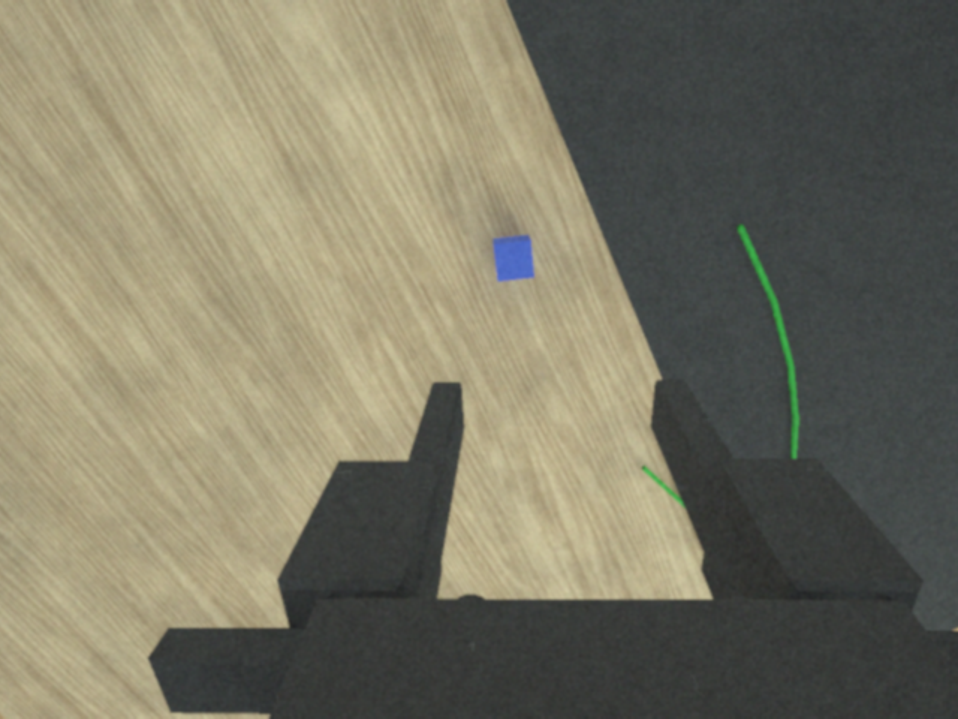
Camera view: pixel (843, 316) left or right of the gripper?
right

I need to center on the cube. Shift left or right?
left

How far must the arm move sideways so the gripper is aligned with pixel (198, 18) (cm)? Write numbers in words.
left by twenty centimetres

